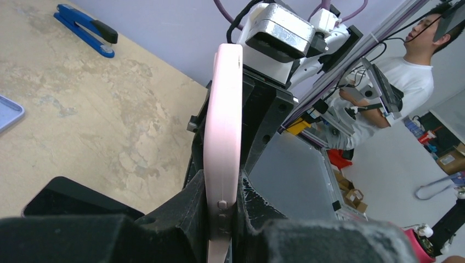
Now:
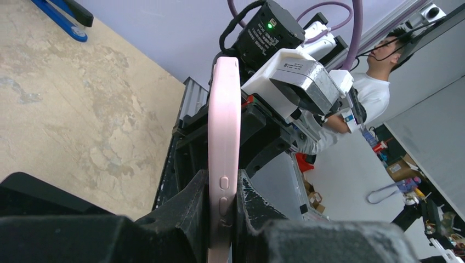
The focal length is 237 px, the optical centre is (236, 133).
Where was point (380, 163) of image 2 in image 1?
[429, 155]
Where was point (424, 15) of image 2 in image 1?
out of view
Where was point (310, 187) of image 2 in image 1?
[349, 184]
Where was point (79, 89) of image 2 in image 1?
[108, 100]
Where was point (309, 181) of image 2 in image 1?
[348, 177]
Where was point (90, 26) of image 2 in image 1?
[115, 42]
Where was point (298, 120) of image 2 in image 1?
[327, 114]
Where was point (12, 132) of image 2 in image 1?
[54, 142]
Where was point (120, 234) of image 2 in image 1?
on the gripper
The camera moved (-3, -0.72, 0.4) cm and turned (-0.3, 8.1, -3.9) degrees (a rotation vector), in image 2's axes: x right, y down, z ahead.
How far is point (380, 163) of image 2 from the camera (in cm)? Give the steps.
In image 1: (429, 155)
Lens distortion: small
With the camera's turn undone = (429, 155) rotated by (0.3, -8.1, 3.9) degrees = (377, 162)
Shift in x = 377 − 380 = -3 px, too small to triangulate
Depth by eye ≈ 268.2 cm
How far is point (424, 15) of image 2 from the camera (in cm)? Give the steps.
In image 1: out of view, so can't triangulate
Depth by eye ≈ 63.7 cm
